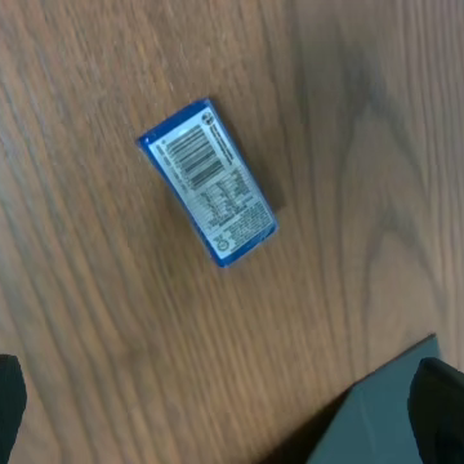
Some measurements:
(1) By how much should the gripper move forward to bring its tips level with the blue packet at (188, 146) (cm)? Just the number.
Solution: 12
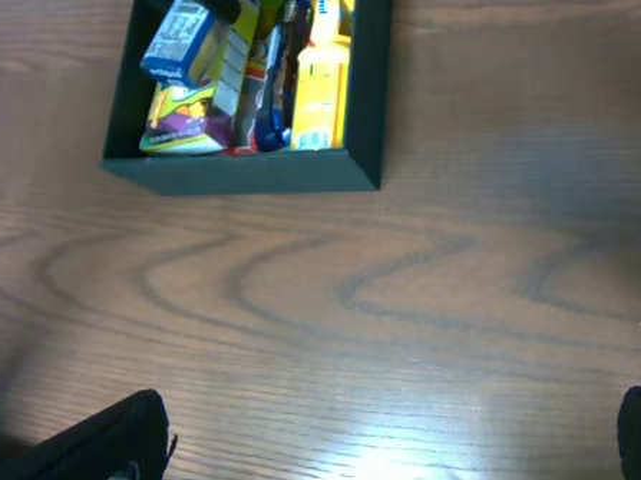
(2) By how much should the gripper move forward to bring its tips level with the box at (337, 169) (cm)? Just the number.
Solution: 26
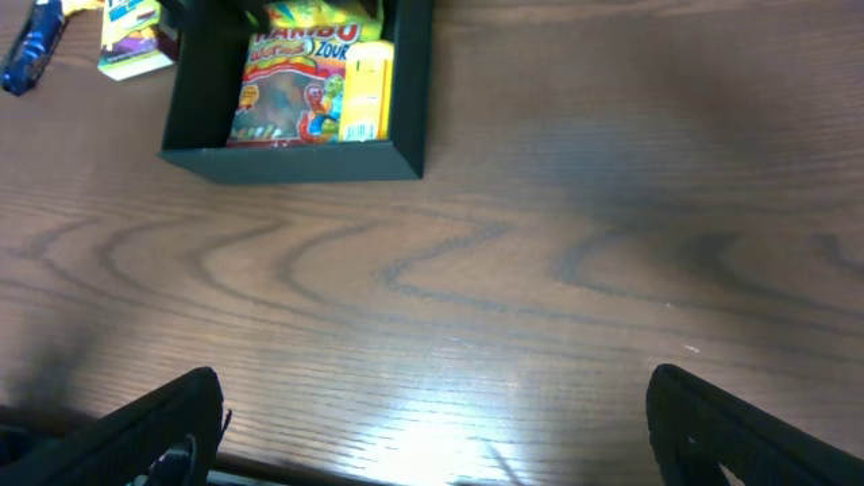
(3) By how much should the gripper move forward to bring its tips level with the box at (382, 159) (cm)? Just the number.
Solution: 25
